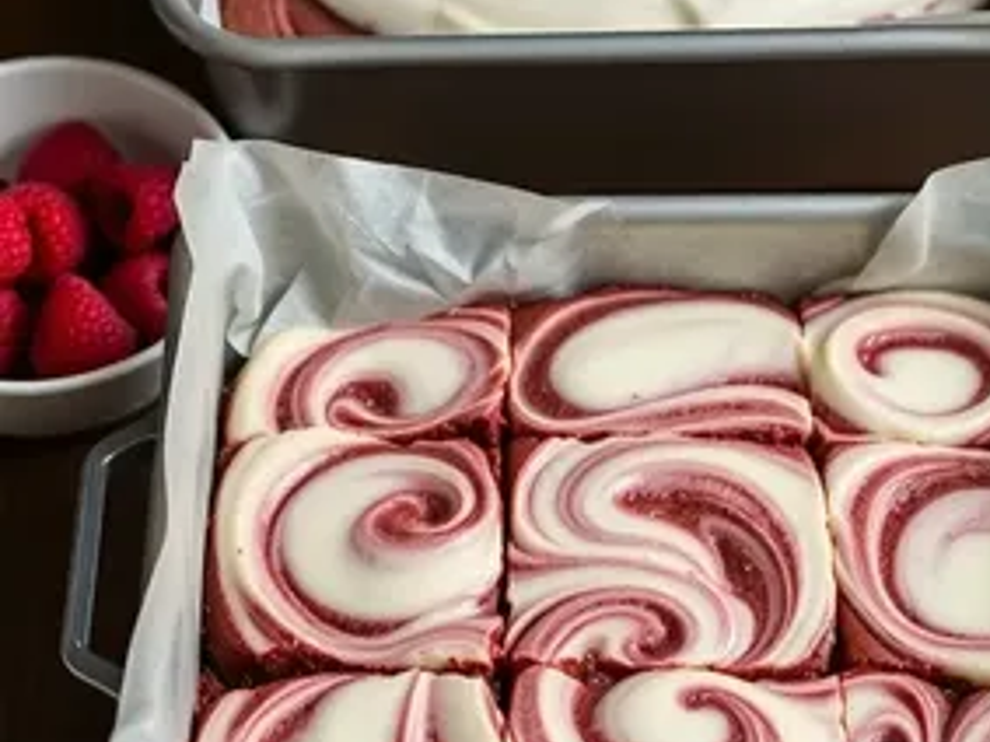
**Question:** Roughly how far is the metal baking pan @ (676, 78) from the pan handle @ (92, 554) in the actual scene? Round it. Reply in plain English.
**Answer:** Roughly 18 centimetres in a straight line.

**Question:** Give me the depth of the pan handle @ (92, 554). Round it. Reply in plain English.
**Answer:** Somewhere near 87 centimetres.

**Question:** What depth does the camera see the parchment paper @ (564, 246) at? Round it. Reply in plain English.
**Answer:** It's 93 centimetres away.

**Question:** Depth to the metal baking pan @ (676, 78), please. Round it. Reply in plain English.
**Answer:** 96 centimetres or so.

